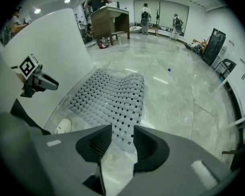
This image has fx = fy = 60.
Would you say the surface at 127,130 sits under 20 inches away from the camera? True or false?
=> True
is the surface at 107,89 nearer to camera compared to the surface at 151,126
True or false?
=> False
Estimate the camera's range to the surface at 166,74.
=> The depth is 15.7 inches.
Is it more than 28 inches from the camera to the surface at 83,109? True or false?
=> False
Which of these is closer to the viewer: the surface at 78,124 or the surface at 93,79?
=> Pretty sure it's the surface at 78,124.
